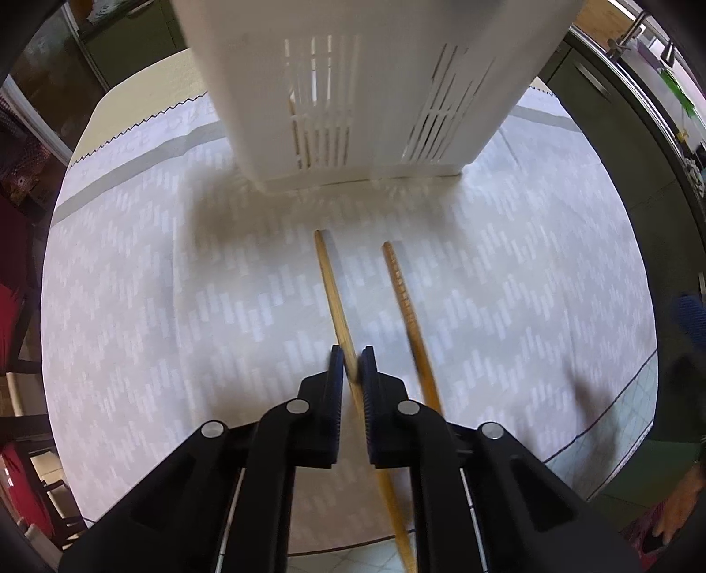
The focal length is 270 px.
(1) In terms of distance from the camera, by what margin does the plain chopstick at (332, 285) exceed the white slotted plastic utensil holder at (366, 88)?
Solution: The plain chopstick at (332, 285) is 5.7 centimetres farther back.
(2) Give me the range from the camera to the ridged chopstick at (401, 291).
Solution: Looks like 13.9 centimetres.
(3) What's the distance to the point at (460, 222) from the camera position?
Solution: It's 15.1 centimetres away.
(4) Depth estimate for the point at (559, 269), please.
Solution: Looks like 15.0 centimetres.
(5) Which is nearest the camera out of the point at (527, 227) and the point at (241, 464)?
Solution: Closer: the point at (241, 464)
